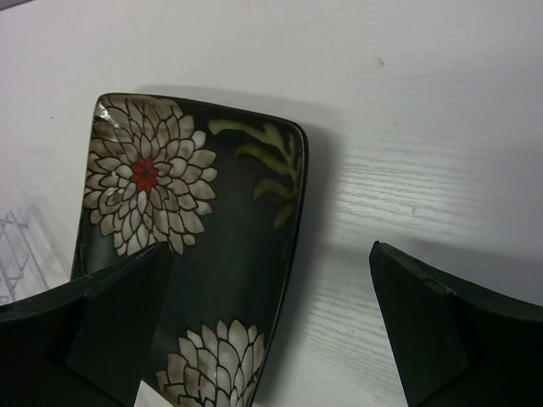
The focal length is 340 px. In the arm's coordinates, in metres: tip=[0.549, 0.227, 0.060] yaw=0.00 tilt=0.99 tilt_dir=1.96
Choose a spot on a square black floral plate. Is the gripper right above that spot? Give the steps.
Square black floral plate: at (204, 178)
Going straight down, the gripper lands at: (300, 243)
Offset right in the image ≈ -0.066 m
Offset up in the image ≈ 0.038 m
Image right, in the arm's axes = (cos(yaw), sin(yaw)) = (cos(0.00), sin(0.00)) = (1.000, 0.000)
Image up, in the arm's axes = (-sin(yaw), cos(yaw)) = (0.000, 1.000)
Move = offset right × image right + offset up × image up = -0.066 × (1.000, 0.000) + 0.038 × (0.000, 1.000) = (-0.066, 0.038) m
New position = tip + move = (0.549, 0.227) + (-0.066, 0.038) = (0.483, 0.265) m
Distance to move = √((-0.066)² + 0.038²) = 0.076 m
Lined up (within 0.02 m)? 0.076 ≥ 0.02, so no
